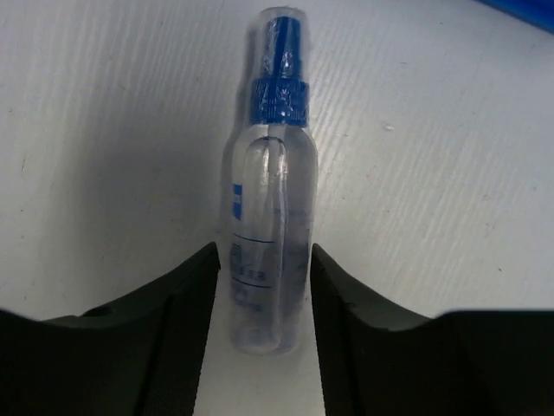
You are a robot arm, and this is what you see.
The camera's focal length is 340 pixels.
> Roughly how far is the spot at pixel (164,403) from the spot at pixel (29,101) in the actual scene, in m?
approx 0.123 m
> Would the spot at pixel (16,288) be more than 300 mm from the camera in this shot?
no
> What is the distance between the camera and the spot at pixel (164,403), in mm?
About 82 mm.
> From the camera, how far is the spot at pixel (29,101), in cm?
I'd estimate 13.1 cm.
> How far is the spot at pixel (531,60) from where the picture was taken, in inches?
Looks like 6.1 in.
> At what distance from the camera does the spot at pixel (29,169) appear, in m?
It's 0.136 m away.
